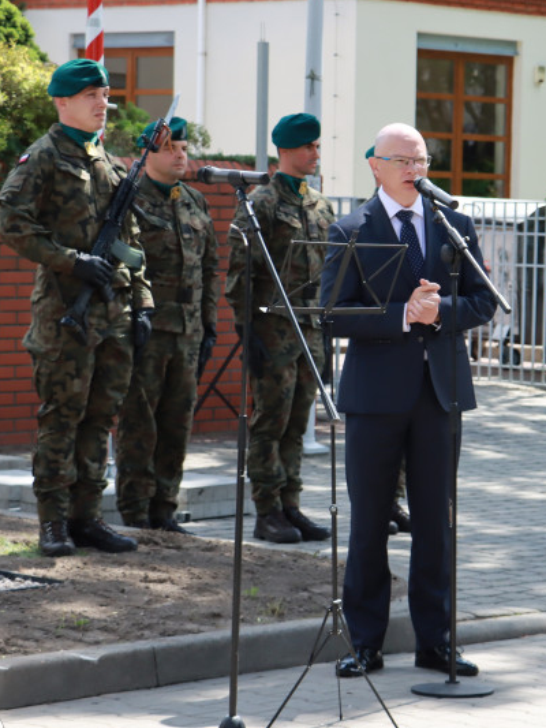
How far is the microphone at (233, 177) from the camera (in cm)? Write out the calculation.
Edges: (196, 173), (268, 181)
Real span across the view ≈ 23.9 cm
Span in the image = √((268 − 196)² + (181 − 173)²) = 72 px
Focal length ≈ 1780 px
Depth = focal length × real span ÷ span in the image = 1780 × 23.9 ÷ 72 = 590.9 cm
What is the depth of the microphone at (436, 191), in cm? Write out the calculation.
Edges: (414, 180), (456, 208)
Real span across the view ≈ 18.8 cm
Span in the image = √((456 − 414)² + (208 − 180)²) = 50 px
Depth = focal length × real span ÷ span in the image = 1780 × 18.8 ÷ 50 = 669.3 cm
